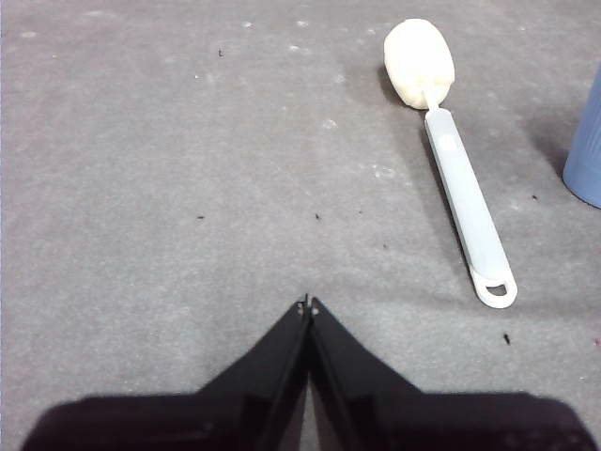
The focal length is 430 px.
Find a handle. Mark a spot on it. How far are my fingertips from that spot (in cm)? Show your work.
Where the fingertips would meet: pixel (311, 328), depth ≈ 12.3 cm
Handle: pixel (483, 248), depth ≈ 23.4 cm
Forward = object depth − fingertip depth = 23.4 − 12.3 = 11.1 cm
Right of the fingertips ≈ 9.5 cm
Down from the fingertips ≈ -1.7 cm
Distance = √(forward² + right² + down²) = √(11.1² + 9.5² + (-1.7)²) = 14.7 cm
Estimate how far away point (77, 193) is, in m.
0.28
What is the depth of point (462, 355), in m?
0.20
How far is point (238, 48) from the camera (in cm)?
44.6
